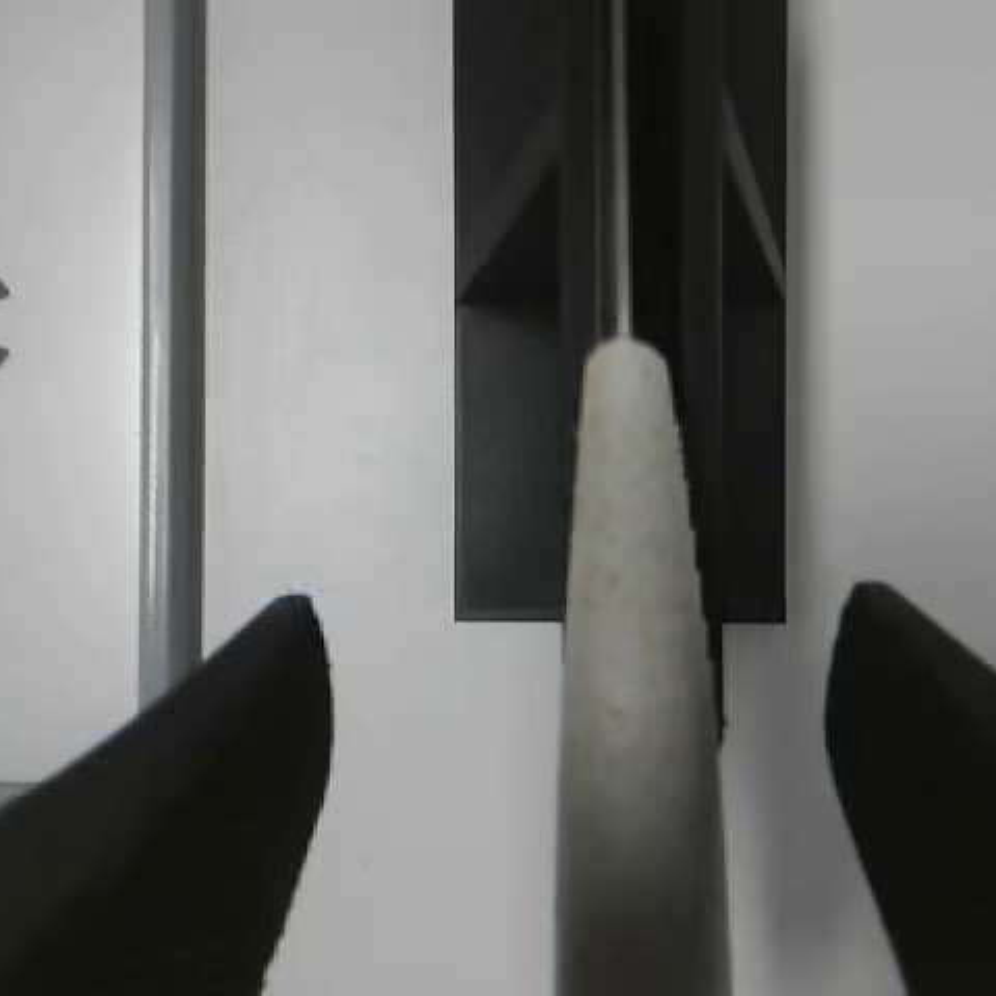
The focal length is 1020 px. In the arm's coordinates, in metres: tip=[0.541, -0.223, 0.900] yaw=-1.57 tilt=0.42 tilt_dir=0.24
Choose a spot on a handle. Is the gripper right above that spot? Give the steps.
Handle: at (642, 727)
Where the gripper would land: (583, 673)
Error right in the image: about 0.008 m
Error up in the image: about -0.001 m
Image right, in the arm's axes = (cos(yaw), sin(yaw)) = (cos(-1.57), sin(-1.57)) = (0.001, -1.000)
Image up, in the arm's axes = (-sin(yaw), cos(yaw)) = (1.000, 0.001)
Move = error right * image right + error up * image up = 0.008 * (0.001, -1.000) + (-0.001) * (1.000, 0.001) = (-0.001, -0.008) m
New position = tip + move = (0.541, -0.223) + (-0.001, -0.008) = (0.540, -0.231) m
Length of the move = sqrt((-0.001)^2 + (-0.008)^2) = 0.008 m
Lined up (within 0.02 m)? 0.008 < 0.02, so yes
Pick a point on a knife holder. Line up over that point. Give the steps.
Knife holder: at (517, 459)
Where the gripper would land: (583, 673)
Error right in the image: about -0.024 m
Error up in the image: about 0.023 m
Image right, in the arm's axes = (cos(yaw), sin(yaw)) = (cos(-1.57), sin(-1.57)) = (0.001, -1.000)
Image up, in the arm's axes = (-sin(yaw), cos(yaw)) = (1.000, 0.001)
Move = error right * image right + error up * image up = -0.024 * (0.001, -1.000) + 0.023 * (1.000, 0.001) = (0.023, 0.024) m
New position = tip + move = (0.541, -0.223) + (0.023, 0.024) = (0.564, -0.199) m
Length of the move = sqrt(0.023^2 + 0.024^2) = 0.033 m
Lined up already (within 0.02 m)? 0.033 >= 0.02, so no
